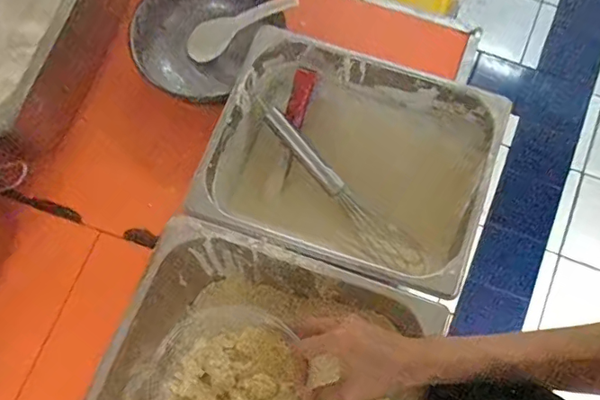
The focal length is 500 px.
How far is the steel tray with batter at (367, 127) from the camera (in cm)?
63.1
